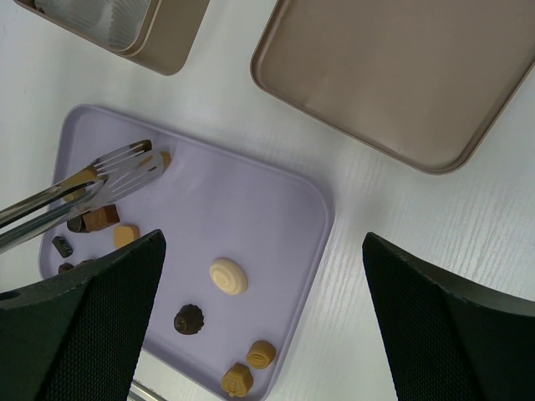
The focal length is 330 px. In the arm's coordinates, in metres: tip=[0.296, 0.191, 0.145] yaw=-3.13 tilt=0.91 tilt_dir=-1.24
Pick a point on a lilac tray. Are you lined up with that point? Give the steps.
Lilac tray: pixel (220, 204)
Spot straight below the gripper: (323, 219)
Gap right in the picture ≈ -0.096 m
Gap up in the picture ≈ 0.011 m
Picture right, in the arm's axes = (cos(yaw), sin(yaw)) = (cos(-3.13), sin(-3.13)) = (-1.000, -0.012)
Picture up, in the arm's axes = (-sin(yaw), cos(yaw)) = (0.012, -1.000)
Move = gap right × picture right + gap up × picture up = -0.096 × (-1.000, -0.012) + 0.011 × (0.012, -1.000) = (0.096, -0.010) m
Goal = tip + move = (0.296, 0.191) + (0.096, -0.010) = (0.392, 0.181) m
Length of the move = √(0.096² + (-0.010)²) = 0.097 m
Lined up (within 0.02 m)? 0.097 ≥ 0.02, so no
